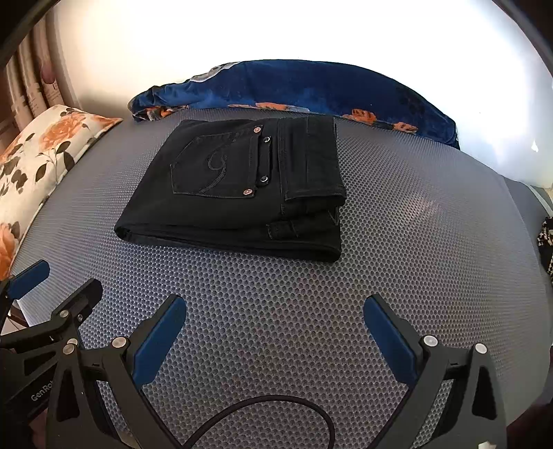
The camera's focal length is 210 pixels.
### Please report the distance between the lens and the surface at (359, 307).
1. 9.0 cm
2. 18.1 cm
2. 18.1 cm

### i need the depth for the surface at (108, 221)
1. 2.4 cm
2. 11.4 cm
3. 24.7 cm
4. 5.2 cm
3. 24.7 cm

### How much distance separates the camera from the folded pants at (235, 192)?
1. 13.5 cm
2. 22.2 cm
2. 22.2 cm

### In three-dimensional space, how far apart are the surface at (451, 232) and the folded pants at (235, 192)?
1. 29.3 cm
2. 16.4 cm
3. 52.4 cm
1. 29.3 cm

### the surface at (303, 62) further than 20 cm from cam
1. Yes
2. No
1. Yes

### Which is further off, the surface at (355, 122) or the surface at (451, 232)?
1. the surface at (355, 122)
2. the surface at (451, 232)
1. the surface at (355, 122)

